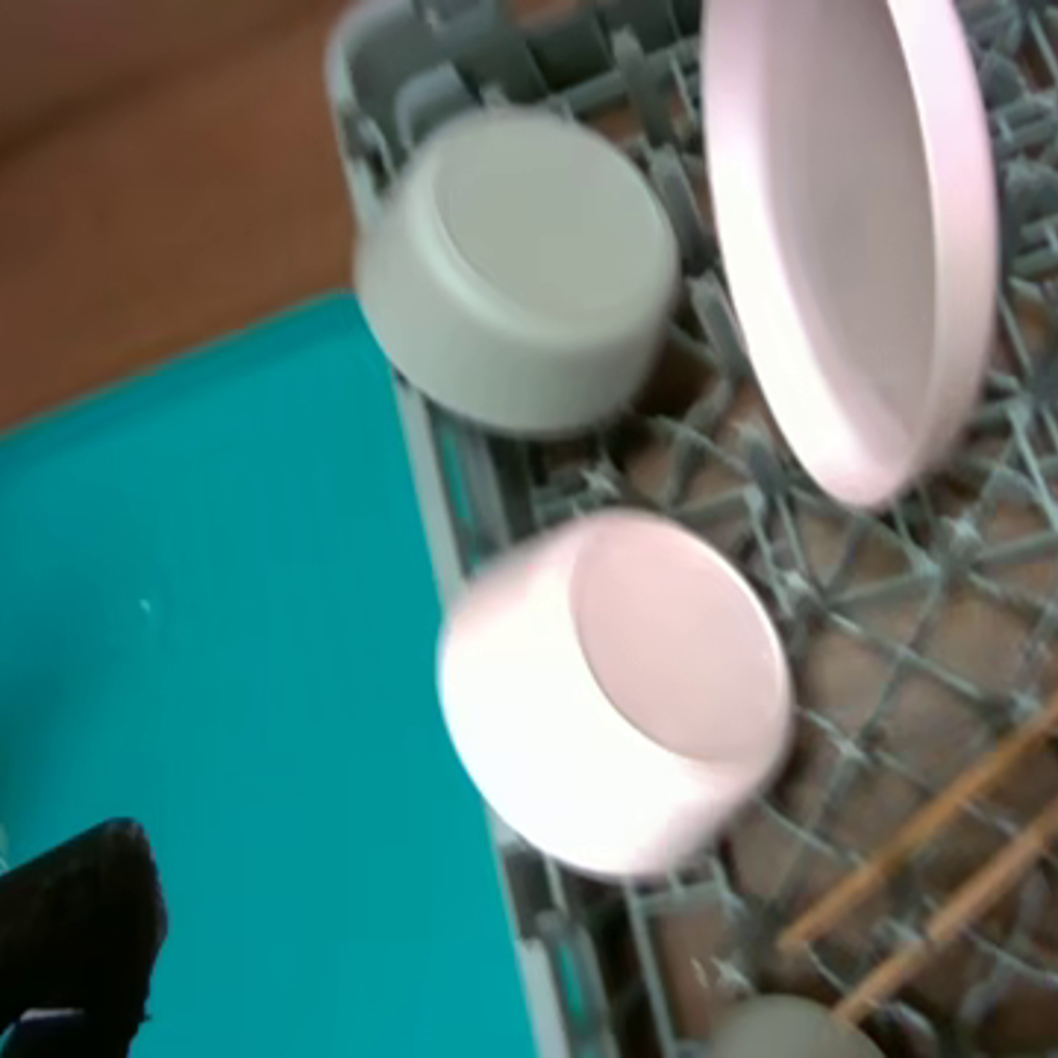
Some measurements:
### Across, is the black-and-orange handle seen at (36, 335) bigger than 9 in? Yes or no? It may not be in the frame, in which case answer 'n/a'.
n/a

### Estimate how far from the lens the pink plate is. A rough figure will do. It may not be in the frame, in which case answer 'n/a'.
roughly 12 in

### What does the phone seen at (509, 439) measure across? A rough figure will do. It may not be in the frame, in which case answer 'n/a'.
n/a

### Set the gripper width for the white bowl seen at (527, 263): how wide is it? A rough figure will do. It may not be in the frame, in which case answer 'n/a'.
roughly 4 in

